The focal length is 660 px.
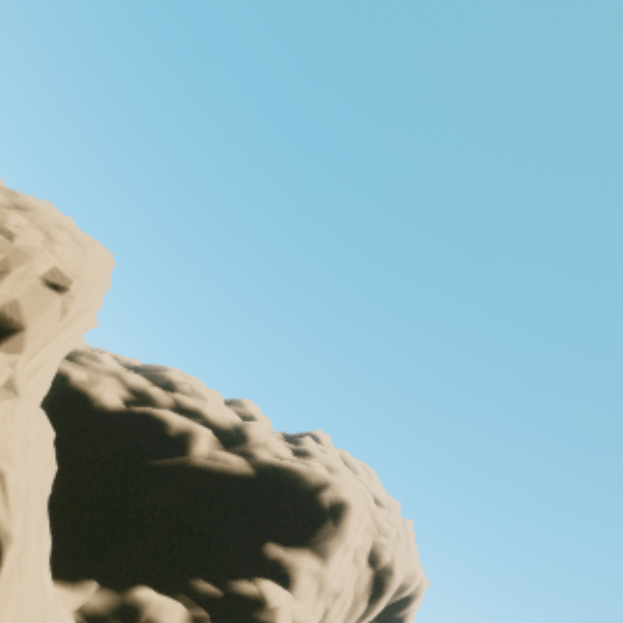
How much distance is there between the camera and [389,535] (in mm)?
38846

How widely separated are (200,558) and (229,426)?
20.3 feet

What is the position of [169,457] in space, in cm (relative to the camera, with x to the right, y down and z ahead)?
(-611, 590, 2946)

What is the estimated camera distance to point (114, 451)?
2886cm

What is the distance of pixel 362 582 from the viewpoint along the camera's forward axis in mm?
36466

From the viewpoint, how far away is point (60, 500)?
87.6 feet

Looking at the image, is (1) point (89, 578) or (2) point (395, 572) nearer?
(1) point (89, 578)

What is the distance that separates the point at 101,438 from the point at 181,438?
11.1 ft

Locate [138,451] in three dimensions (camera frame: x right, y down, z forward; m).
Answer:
(-7.33, 5.57, 29.03)

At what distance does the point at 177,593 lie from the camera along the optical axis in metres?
26.7

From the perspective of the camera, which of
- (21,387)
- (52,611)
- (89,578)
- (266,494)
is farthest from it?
(266,494)

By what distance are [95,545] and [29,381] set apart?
9643 millimetres

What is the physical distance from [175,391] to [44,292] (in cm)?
1519

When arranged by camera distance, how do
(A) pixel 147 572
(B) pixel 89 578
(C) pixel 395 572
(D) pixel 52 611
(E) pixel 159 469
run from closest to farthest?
(D) pixel 52 611, (B) pixel 89 578, (A) pixel 147 572, (E) pixel 159 469, (C) pixel 395 572

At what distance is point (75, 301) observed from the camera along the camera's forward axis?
2010 cm

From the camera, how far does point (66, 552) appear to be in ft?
82.1

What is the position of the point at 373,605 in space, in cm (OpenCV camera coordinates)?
(319, 1502, 3789)

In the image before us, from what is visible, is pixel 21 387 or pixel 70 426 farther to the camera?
pixel 70 426

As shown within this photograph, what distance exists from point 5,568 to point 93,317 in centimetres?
1116

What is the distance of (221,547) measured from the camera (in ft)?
95.1

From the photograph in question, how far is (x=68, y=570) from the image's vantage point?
24489 millimetres

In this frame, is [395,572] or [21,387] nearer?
[21,387]

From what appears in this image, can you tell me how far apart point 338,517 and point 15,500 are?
71.6 ft
